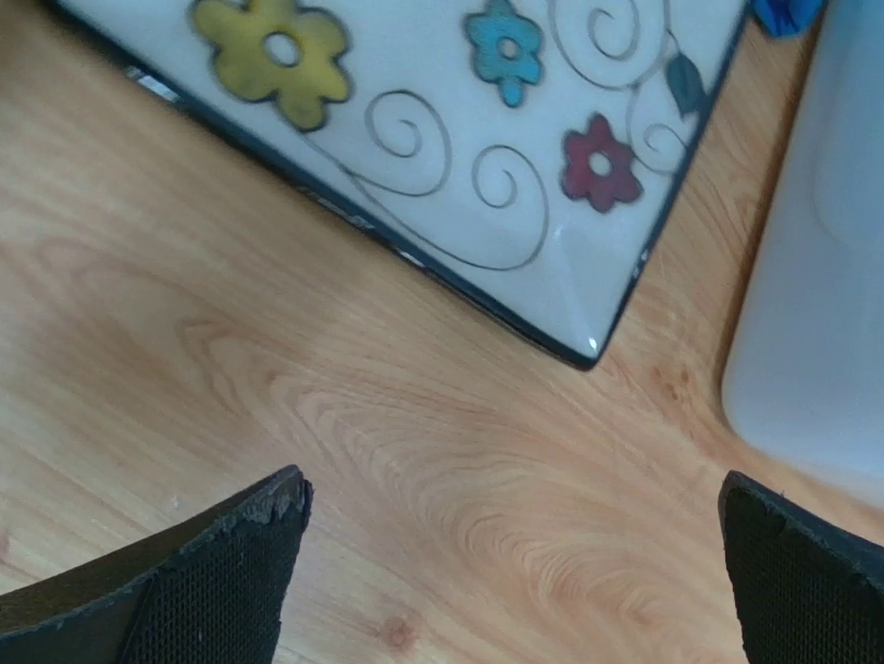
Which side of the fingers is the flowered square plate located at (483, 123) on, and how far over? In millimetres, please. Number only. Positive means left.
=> 12
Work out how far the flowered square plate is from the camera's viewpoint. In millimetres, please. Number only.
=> 260
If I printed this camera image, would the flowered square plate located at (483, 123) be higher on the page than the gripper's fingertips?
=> yes
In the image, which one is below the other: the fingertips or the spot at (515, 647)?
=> the spot at (515, 647)
